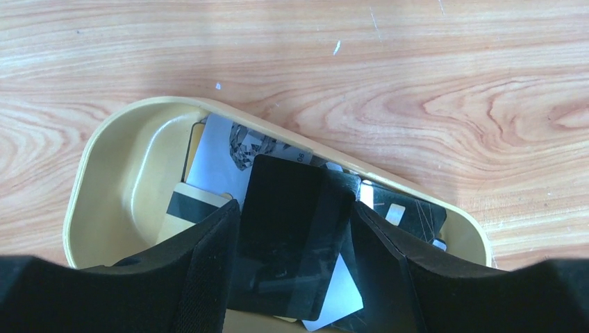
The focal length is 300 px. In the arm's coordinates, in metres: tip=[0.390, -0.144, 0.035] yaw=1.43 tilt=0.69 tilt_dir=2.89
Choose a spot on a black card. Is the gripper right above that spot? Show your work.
Black card: pixel (285, 232)
Spot straight below the gripper: (298, 206)
Gap right in the image ≈ -0.006 m
Gap up in the image ≈ -0.014 m
Image right, in the arm's axes = (cos(yaw), sin(yaw)) = (cos(1.43), sin(1.43)) = (0.140, 0.990)
Image up, in the arm's axes = (-sin(yaw), cos(yaw)) = (-0.990, 0.140)
Move = gap right · image right + gap up · image up = -0.006 · (0.140, 0.990) + (-0.014) · (-0.990, 0.140) = (0.013, -0.008) m
Goal = tip + move = (0.390, -0.144) + (0.013, -0.008) = (0.403, -0.152) m
Distance to move = √(0.013² + (-0.008)²) = 0.015 m
Lined up (within 0.02 m)? 0.015 < 0.02, so yes
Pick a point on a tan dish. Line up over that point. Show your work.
Tan dish: pixel (118, 173)
Spot straight below the gripper: (298, 206)
Gap right in the image ≈ -0.092 m
Gap up in the image ≈ 0.014 m
Image right, in the arm's axes = (cos(yaw), sin(yaw)) = (cos(1.43), sin(1.43)) = (0.140, 0.990)
Image up, in the arm's axes = (-sin(yaw), cos(yaw)) = (-0.990, 0.140)
Move = gap right · image right + gap up · image up = -0.092 · (0.140, 0.990) + 0.014 · (-0.990, 0.140) = (-0.027, -0.089) m
Goal = tip + move = (0.390, -0.144) + (-0.027, -0.089) = (0.363, -0.233) m
Distance to move = √((-0.027)² + (-0.089)²) = 0.093 m
Already lined up (within 0.02 m)? 0.093 ≥ 0.02, so no
